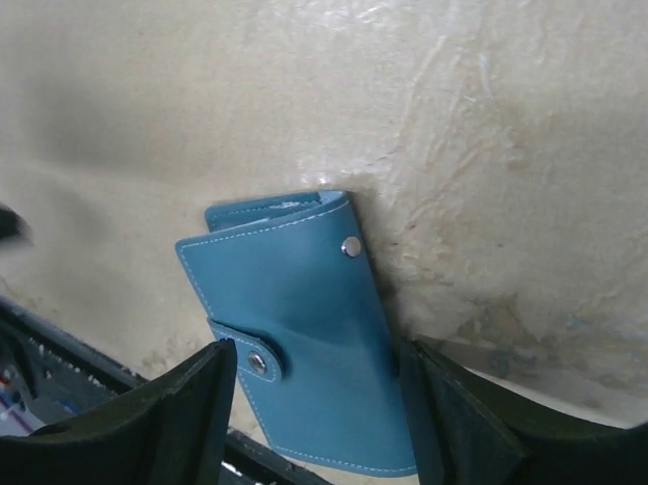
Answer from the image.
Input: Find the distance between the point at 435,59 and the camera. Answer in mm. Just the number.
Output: 113
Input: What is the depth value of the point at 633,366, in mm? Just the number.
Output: 118
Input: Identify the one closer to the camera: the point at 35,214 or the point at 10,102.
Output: point at 10,102
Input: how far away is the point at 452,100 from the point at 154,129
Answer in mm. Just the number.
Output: 122
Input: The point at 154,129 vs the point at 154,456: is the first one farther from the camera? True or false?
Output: true
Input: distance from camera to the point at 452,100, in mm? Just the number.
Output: 115
